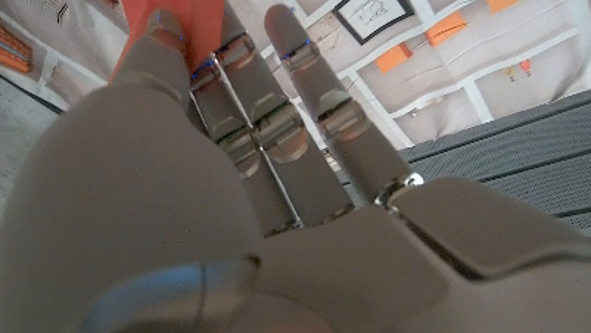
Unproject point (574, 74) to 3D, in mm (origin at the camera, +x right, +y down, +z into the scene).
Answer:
(504, -160, 698)

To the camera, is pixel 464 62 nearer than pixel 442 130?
Yes

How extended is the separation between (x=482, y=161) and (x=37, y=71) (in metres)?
1.658

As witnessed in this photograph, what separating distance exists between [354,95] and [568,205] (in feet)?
3.290

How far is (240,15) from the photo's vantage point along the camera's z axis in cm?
62.8

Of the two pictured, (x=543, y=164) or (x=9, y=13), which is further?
(x=543, y=164)

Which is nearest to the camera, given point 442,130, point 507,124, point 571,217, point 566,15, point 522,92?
point 566,15

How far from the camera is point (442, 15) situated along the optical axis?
61.8 centimetres

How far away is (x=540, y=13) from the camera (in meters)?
0.611

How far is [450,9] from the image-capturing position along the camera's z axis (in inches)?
23.97

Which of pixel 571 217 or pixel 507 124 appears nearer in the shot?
pixel 571 217

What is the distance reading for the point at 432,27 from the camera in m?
0.635

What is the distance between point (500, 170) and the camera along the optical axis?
1483 millimetres

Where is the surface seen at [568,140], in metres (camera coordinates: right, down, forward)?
(0.989, -0.095, 1.407)

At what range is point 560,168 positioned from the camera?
1377mm

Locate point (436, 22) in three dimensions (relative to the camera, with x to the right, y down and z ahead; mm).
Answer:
(247, -239, 629)

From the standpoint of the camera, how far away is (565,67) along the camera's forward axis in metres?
0.686

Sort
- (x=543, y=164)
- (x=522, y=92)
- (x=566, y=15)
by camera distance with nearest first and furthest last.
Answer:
(x=566, y=15)
(x=522, y=92)
(x=543, y=164)

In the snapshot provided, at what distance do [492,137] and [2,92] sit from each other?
71.79 inches

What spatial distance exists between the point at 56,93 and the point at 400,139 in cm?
92.9

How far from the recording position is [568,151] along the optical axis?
4.566ft

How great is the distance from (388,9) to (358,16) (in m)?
0.050

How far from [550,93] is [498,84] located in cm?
9.6
